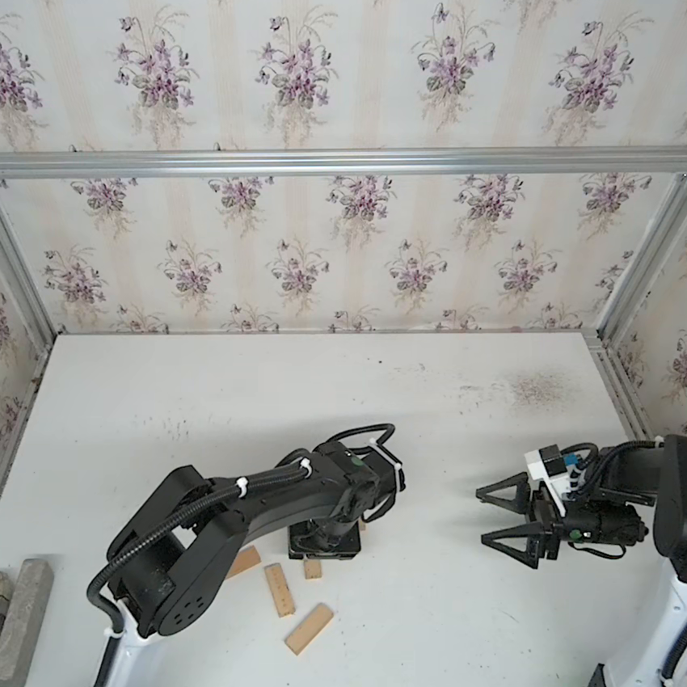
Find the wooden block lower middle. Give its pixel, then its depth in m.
(282, 600), 0.865 m
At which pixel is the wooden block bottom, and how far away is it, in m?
(301, 635), 0.839 m
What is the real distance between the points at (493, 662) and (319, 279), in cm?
74.2
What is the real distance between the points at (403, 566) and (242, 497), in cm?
45.1
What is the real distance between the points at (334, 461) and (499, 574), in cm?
40.1
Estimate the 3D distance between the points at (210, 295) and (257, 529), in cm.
74.5
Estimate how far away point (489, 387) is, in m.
1.152
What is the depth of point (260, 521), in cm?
55.1
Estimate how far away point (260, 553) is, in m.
0.922
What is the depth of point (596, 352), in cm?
124.1
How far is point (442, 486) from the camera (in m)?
1.008
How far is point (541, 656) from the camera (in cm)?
83.1
